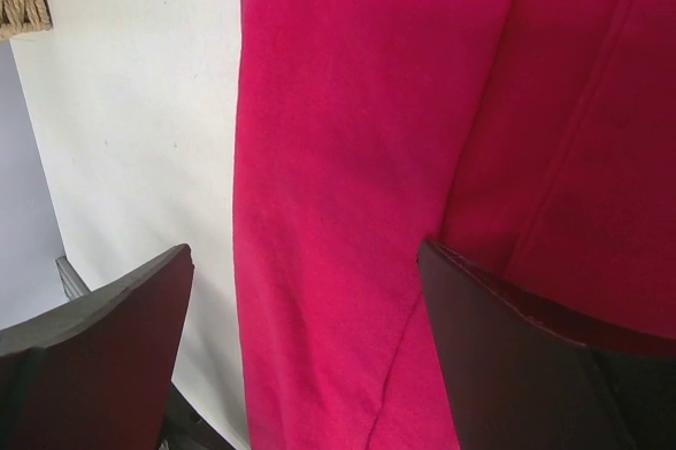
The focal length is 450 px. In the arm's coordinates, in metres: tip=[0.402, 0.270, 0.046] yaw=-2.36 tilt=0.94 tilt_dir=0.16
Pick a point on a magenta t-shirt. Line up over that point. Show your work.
Magenta t-shirt: pixel (331, 149)
Where the gripper would land: (363, 228)
Offset right in the picture ≈ -0.016 m
Offset up in the picture ≈ 0.028 m
Picture right, in the arm's axes = (cos(yaw), sin(yaw)) = (cos(-2.36), sin(-2.36)) = (-0.710, -0.704)
Picture up, in the arm's axes = (-sin(yaw), cos(yaw)) = (0.704, -0.710)
Move = offset right · picture right + offset up · picture up = -0.016 · (-0.710, -0.704) + 0.028 · (0.704, -0.710) = (0.031, -0.009) m
New position = tip + move = (0.402, 0.270) + (0.031, -0.009) = (0.433, 0.261) m
Length of the move = √(0.031² + (-0.009)²) = 0.032 m
Lined up before moving (within 0.02 m)? 0.032 ≥ 0.02, so no
